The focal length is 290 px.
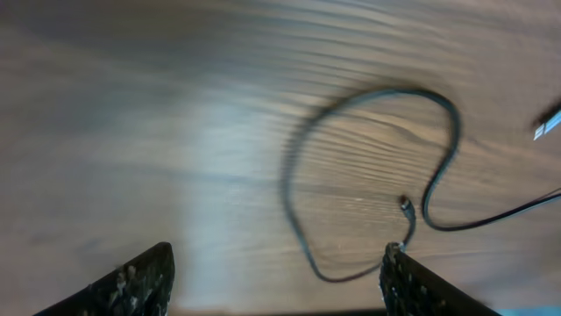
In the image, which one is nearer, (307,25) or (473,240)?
(307,25)

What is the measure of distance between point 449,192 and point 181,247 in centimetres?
25.1

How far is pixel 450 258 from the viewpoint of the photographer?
39.1cm

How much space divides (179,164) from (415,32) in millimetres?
157

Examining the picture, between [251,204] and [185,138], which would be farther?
[251,204]

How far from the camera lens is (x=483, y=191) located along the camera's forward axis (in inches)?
10.74

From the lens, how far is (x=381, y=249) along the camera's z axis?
329 millimetres

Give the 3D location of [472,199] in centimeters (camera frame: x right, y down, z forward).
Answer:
(18.9, 4.1, 28.1)

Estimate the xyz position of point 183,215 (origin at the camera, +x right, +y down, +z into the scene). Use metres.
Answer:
(-0.077, 0.045, 0.223)

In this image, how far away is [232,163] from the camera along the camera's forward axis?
19.1 cm

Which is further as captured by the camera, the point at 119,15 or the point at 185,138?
the point at 185,138

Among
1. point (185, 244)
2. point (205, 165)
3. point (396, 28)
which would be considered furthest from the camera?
point (185, 244)

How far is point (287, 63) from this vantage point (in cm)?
14.6

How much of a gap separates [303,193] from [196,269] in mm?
150

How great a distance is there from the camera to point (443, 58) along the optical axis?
0.524 feet

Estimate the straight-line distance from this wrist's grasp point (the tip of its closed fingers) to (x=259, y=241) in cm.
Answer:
18.3

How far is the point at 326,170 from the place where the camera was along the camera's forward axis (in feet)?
0.697

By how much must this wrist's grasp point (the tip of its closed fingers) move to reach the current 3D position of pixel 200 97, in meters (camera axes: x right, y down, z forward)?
(-0.043, -0.066, 0.057)

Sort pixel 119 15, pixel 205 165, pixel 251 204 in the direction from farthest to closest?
1. pixel 251 204
2. pixel 205 165
3. pixel 119 15

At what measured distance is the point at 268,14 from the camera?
128mm

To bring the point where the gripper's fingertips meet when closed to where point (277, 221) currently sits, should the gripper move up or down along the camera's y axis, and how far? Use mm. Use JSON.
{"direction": "down", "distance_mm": 22}

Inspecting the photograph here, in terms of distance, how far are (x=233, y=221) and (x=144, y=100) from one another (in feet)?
0.420

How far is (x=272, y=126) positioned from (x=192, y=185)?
2.89 inches

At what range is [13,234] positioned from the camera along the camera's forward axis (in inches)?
8.14

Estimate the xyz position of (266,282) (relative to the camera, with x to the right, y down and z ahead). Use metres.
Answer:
(-0.019, 0.149, 0.343)

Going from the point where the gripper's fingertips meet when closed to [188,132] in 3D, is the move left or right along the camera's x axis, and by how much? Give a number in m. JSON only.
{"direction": "left", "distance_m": 0.054}

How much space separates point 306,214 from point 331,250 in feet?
0.281
